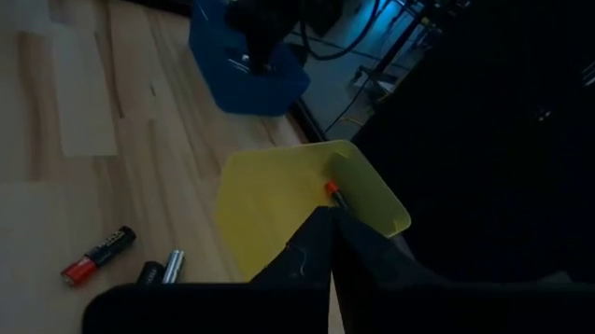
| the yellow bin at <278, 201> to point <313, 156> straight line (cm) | 7.1 |
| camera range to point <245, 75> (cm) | 36.2 |
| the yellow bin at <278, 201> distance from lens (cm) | 34.4 |
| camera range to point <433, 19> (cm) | 264.1 |
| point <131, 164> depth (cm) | 28.4 |
